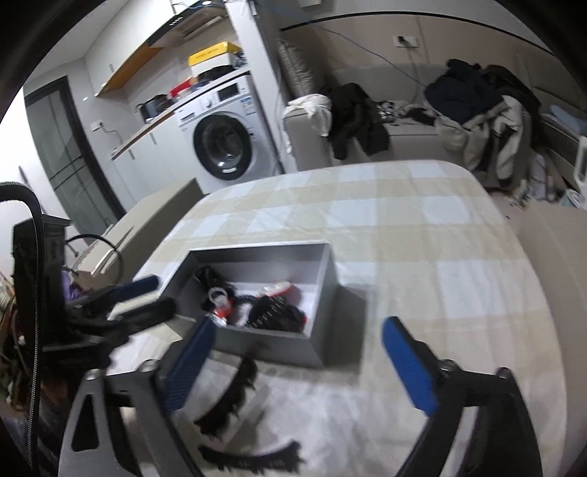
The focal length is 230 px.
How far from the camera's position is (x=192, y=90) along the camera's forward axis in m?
1.147

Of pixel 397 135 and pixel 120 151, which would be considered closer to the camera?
pixel 397 135

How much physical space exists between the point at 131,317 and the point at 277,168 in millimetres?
1397

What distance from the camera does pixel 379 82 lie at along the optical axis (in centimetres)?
109.8

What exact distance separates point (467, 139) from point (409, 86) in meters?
0.578

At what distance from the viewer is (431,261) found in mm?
232

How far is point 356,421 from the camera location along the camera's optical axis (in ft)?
0.456

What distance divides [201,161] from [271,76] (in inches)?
28.82

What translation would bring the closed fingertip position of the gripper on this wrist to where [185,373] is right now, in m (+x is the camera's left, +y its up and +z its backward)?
(0.045, -0.009, 0.059)

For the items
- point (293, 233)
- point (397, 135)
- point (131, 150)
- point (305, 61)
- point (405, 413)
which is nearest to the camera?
point (405, 413)

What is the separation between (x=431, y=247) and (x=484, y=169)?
3.479 feet

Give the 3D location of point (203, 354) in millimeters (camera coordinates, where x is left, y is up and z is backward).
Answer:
(43, -45, -87)

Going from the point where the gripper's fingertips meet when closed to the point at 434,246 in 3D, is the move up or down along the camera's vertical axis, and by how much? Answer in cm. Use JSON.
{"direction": "up", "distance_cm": 4.7}

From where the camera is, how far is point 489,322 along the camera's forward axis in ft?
0.508

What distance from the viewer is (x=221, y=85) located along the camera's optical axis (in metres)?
1.009

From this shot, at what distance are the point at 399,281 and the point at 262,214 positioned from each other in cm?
28.2

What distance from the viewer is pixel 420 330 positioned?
0.180m

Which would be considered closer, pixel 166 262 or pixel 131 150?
pixel 166 262

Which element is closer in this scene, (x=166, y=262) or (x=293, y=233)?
(x=293, y=233)

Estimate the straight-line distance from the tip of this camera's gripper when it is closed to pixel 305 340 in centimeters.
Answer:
2.8

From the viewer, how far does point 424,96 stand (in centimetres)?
87.9

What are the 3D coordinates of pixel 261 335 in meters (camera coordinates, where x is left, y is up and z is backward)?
(0.029, -0.060, -0.159)

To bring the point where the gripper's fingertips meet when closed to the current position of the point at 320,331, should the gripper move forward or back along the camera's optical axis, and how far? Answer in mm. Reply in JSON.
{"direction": "forward", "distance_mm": 40}

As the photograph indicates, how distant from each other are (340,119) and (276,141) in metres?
0.451

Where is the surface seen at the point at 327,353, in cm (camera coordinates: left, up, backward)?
(-2.4, -8.8, -18.8)

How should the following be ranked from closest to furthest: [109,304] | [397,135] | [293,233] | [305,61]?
[109,304], [293,233], [397,135], [305,61]

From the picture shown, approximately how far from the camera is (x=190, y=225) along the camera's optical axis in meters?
0.486
